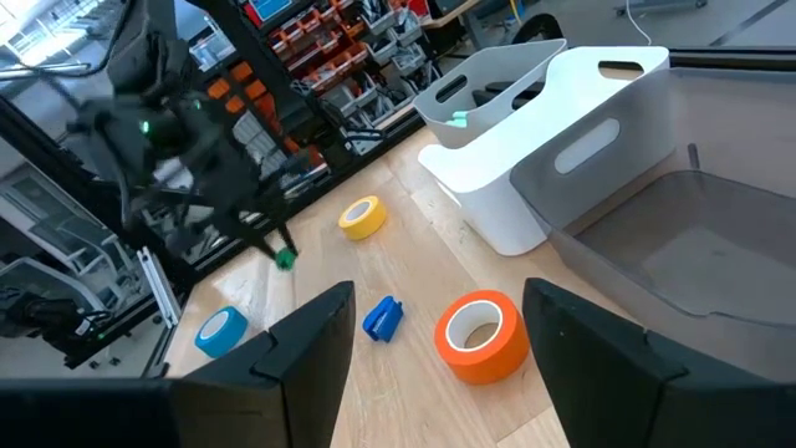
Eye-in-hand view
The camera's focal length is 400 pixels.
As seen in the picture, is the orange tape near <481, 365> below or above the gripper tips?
below
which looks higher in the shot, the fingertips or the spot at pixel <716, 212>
the spot at pixel <716, 212>
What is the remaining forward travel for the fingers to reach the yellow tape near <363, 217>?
38.5 centimeters
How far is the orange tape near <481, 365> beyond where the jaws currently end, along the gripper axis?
11.2 centimeters
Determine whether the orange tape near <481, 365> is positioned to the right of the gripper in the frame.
yes
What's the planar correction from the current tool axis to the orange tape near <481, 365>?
right: 4.2 centimeters, then down: 11.7 centimeters
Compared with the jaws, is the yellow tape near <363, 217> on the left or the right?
left
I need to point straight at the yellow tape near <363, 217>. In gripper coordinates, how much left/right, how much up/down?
left: 5.6 centimeters, then down: 11.2 centimeters
